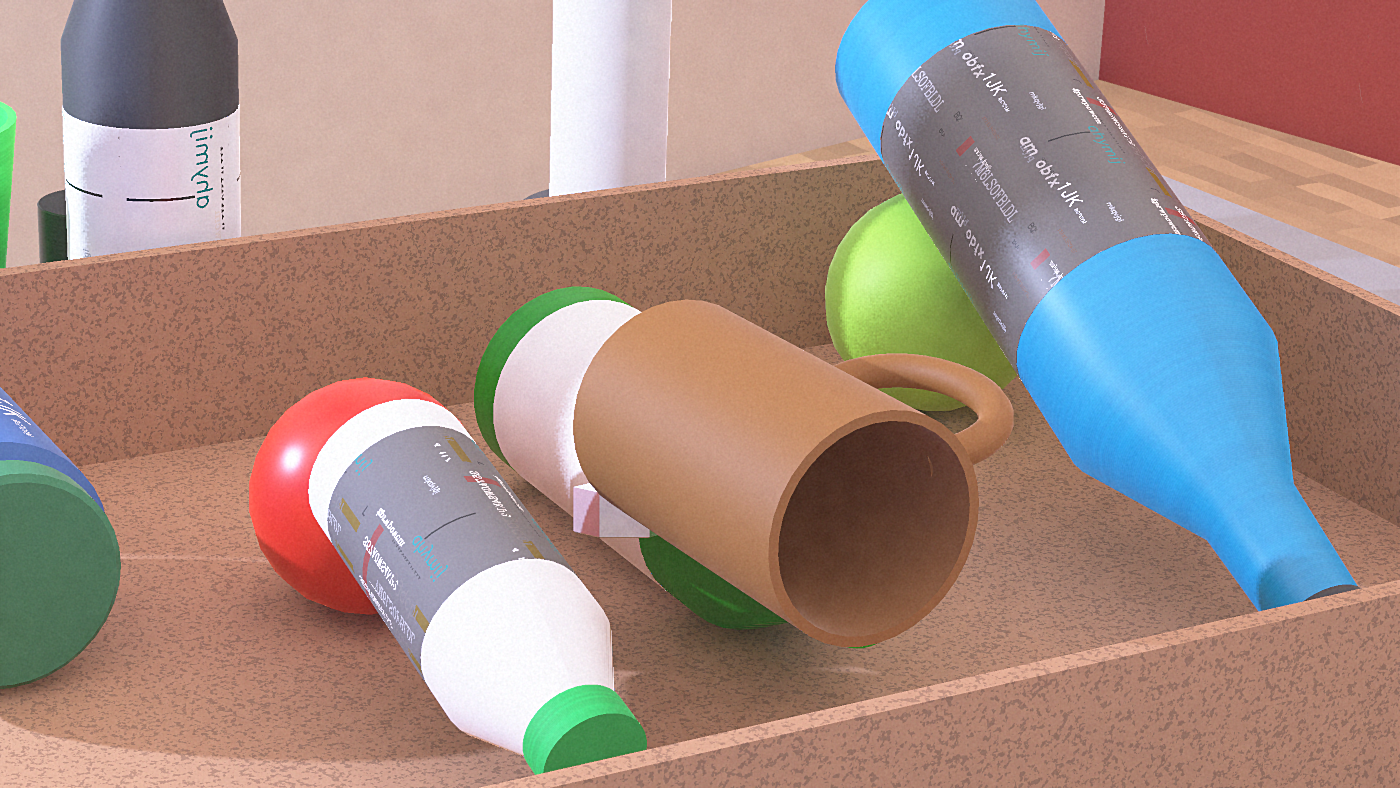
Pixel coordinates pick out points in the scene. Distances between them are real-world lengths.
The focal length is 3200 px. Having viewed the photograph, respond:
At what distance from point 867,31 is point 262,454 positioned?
278mm

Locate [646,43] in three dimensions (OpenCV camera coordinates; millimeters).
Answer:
(-21, -135, 1230)

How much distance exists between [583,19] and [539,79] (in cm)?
298.0

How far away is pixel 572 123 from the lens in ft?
4.08

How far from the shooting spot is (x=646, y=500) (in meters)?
0.89

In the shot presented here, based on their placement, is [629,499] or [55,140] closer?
[629,499]

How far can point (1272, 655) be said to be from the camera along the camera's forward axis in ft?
2.77

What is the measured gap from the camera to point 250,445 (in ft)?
3.66

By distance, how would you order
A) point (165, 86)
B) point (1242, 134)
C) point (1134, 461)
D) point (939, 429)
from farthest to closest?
point (1242, 134) > point (165, 86) > point (1134, 461) > point (939, 429)

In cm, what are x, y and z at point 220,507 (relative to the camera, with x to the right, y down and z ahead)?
(-15.9, 3.8, 106.4)

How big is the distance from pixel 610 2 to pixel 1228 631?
0.47m

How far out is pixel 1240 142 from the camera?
4713 millimetres

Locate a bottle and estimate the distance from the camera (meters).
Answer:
(472,587), 0.857 meters

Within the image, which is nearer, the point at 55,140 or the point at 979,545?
the point at 979,545

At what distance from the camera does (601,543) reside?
104.8cm

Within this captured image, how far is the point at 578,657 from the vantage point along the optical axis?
846mm

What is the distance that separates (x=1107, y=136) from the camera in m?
1.06

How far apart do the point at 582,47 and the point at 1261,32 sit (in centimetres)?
366.0
